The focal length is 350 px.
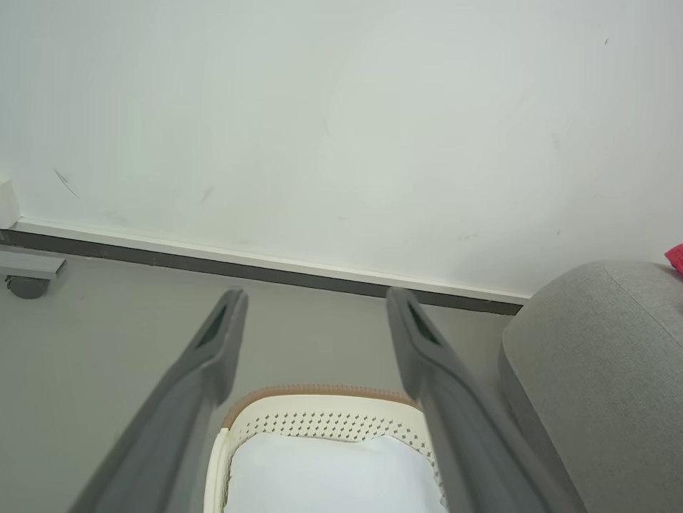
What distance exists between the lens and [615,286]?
535mm

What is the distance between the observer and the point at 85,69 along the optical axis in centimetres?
51.9

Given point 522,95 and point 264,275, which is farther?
point 264,275

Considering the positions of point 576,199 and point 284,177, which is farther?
point 576,199

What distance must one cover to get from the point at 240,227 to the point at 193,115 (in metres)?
0.23

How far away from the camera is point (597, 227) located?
0.83 meters

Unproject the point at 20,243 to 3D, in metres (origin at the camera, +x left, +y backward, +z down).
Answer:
(0.673, -0.654, -0.030)

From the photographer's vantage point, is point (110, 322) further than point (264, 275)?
No

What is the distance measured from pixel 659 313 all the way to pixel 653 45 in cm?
45.4

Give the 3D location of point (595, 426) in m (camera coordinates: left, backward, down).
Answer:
(-0.345, -0.482, 0.231)

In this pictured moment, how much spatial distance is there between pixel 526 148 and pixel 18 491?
96.0 cm

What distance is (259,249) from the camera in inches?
29.97

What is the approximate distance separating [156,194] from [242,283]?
26.2cm

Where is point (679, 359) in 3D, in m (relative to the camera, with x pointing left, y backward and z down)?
(-0.409, -0.433, 0.125)

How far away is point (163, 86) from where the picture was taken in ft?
1.80

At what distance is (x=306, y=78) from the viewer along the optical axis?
1.882 feet

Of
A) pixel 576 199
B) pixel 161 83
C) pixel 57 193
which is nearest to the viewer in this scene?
pixel 161 83

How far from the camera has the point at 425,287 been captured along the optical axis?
2.831 feet

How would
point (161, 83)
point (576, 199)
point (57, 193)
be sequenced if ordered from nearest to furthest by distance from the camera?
point (161, 83) < point (57, 193) < point (576, 199)

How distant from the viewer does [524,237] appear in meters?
0.82

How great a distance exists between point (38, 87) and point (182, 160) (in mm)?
250

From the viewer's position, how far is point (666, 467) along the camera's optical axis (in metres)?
0.39

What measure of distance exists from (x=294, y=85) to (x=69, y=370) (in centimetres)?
59.7
